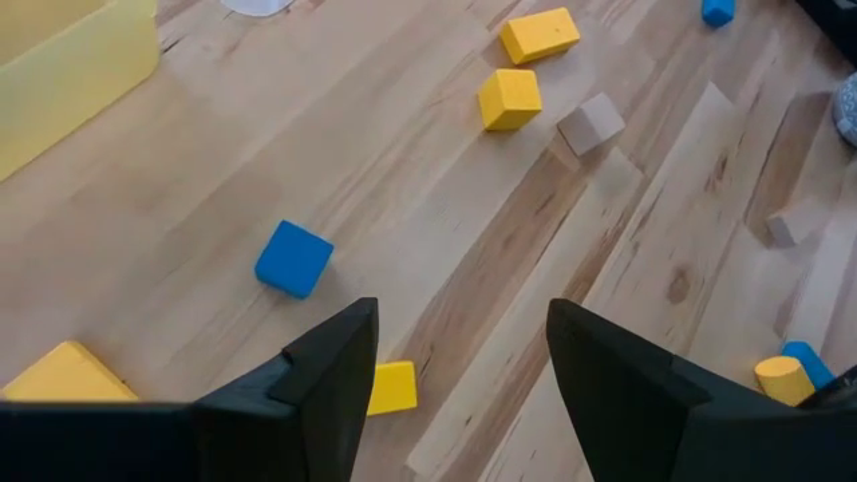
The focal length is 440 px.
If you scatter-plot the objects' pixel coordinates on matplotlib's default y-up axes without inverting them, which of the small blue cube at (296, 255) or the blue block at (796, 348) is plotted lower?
the small blue cube

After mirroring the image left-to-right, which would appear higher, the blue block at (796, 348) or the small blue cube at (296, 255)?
the small blue cube

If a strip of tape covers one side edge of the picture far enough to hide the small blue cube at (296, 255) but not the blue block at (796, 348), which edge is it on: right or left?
left

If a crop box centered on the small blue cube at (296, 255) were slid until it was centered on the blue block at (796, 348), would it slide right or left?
right

